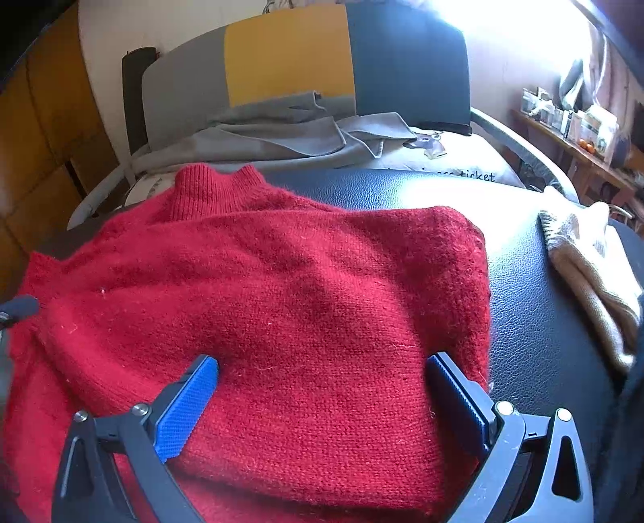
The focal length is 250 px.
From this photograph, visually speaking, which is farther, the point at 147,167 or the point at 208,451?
the point at 147,167

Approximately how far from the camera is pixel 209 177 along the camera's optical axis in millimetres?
214

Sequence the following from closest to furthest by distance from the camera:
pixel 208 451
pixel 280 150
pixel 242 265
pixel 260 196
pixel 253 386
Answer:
pixel 208 451 → pixel 253 386 → pixel 242 265 → pixel 260 196 → pixel 280 150

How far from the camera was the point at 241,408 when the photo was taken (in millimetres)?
103

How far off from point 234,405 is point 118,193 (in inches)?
33.00

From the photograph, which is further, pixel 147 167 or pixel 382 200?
pixel 147 167

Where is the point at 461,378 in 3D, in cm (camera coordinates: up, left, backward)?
(-4.1, -5.8, -8.4)

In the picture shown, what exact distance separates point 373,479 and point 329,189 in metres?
0.237

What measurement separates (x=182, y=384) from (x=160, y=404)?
0.015 metres

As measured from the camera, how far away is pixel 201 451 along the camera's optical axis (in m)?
0.083

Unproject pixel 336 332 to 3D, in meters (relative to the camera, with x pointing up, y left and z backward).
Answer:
(-0.027, -0.008, -0.123)

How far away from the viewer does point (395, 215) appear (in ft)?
0.550

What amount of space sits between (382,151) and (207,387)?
528 millimetres

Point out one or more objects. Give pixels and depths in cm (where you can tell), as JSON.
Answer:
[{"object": "black table", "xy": [535, 322]}, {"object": "red sweater", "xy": [282, 306], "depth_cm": 13.5}]

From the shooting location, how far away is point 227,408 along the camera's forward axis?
0.102 meters

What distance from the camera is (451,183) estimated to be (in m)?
0.235

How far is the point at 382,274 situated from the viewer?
14.9 centimetres

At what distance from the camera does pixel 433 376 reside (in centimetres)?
10.1
